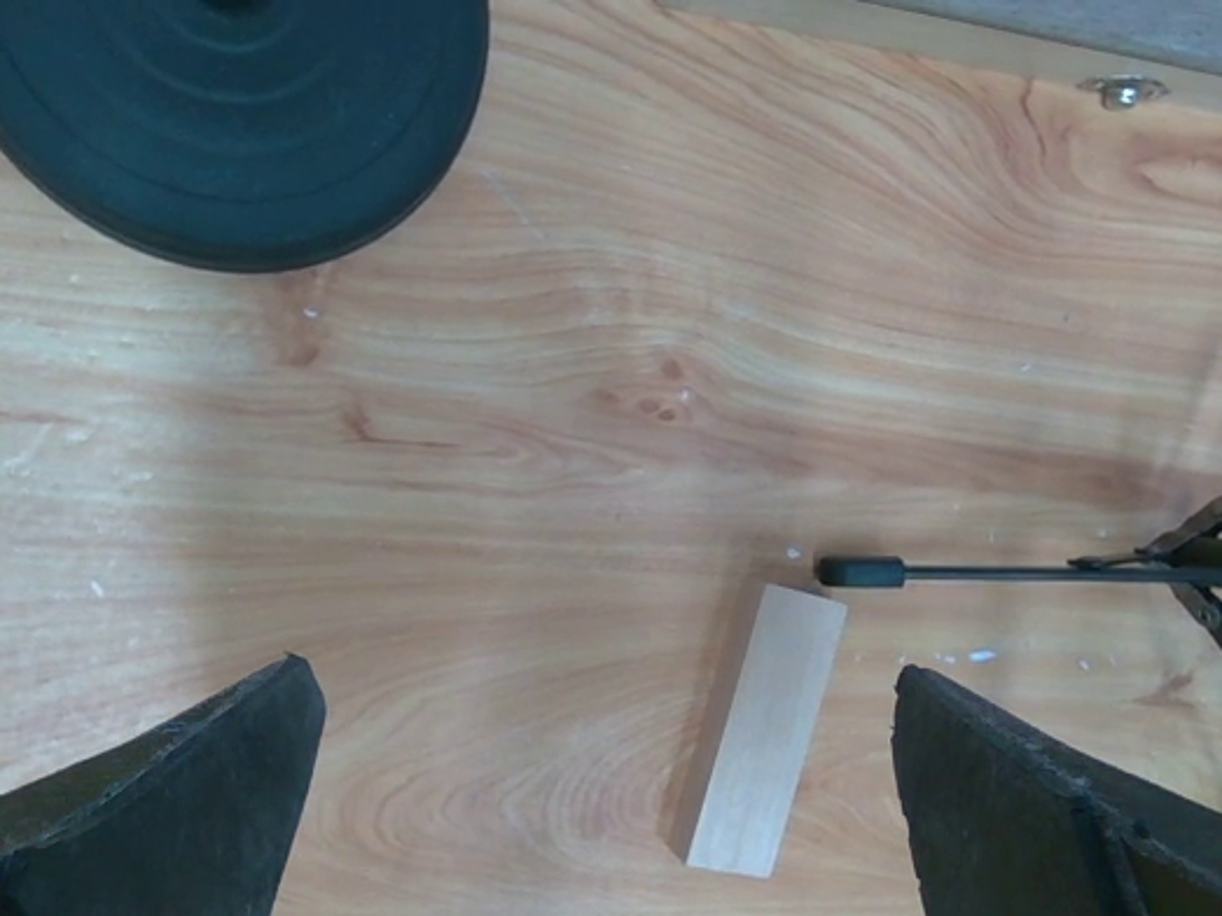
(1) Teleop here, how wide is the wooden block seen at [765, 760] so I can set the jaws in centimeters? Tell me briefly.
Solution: That'd be about 2.8cm.
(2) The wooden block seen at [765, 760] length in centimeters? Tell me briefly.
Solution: 7.5cm end to end.
